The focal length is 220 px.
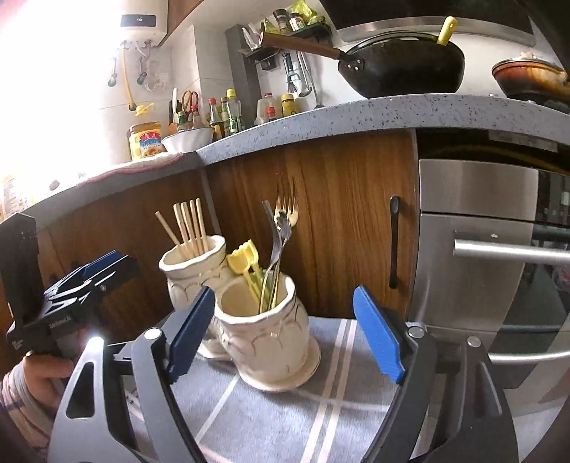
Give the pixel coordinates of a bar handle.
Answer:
(509, 253)

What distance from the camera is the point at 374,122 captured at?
9.20 inches

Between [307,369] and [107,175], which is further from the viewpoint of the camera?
[107,175]

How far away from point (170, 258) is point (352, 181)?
275 mm

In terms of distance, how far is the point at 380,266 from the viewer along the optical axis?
13.23 inches

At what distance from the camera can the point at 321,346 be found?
0.827ft

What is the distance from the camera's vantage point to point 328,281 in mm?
415

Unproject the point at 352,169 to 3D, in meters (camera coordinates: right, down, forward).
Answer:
(0.104, -0.095, 0.306)

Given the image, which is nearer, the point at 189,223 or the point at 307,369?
the point at 307,369

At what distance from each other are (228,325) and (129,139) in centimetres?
96.8

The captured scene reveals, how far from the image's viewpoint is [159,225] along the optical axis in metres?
0.443

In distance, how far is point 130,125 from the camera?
728mm

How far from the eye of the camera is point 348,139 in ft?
0.951

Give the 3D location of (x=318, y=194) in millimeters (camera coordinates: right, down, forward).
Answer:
(60, -64, 358)

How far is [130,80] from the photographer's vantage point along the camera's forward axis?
2.184ft

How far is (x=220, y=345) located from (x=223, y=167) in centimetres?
37.6

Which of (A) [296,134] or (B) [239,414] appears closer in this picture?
(B) [239,414]

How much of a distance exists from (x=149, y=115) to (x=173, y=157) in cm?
60.7
